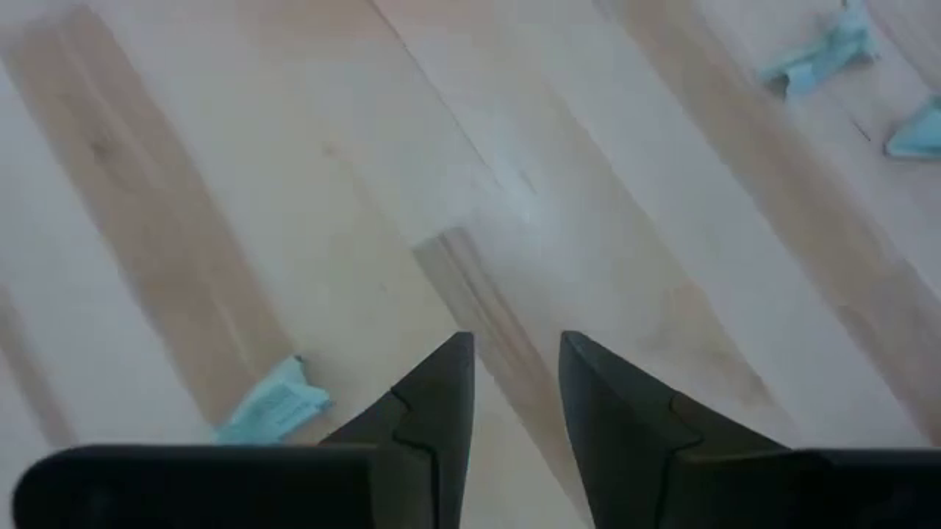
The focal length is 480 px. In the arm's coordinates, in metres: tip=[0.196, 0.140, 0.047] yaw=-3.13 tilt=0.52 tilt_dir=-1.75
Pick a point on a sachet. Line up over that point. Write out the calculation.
Sachet: pixel (275, 404)
Going straight down, the gripper lands at: (480, 345)
Gap right in the picture ~ -0.069 m
Gap up in the picture ~ -0.019 m
Picture right, in the arm's axes = (cos(yaw), sin(yaw)) = (cos(-3.13), sin(-3.13)) = (-1.000, -0.012)
Picture up, in the arm's axes = (-sin(yaw), cos(yaw)) = (0.012, -1.000)
Move = gap right * picture right + gap up * picture up = -0.069 * (-1.000, -0.012) + (-0.019) * (0.012, -1.000) = (0.069, 0.020) m
New position = tip + move = (0.196, 0.140) + (0.069, 0.020) = (0.265, 0.160) m
Length of the move = sqrt(0.069**2 + 0.020**2) = 0.072 m
Lined up to begin with (within 0.02 m)? 0.072 >= 0.02, so no
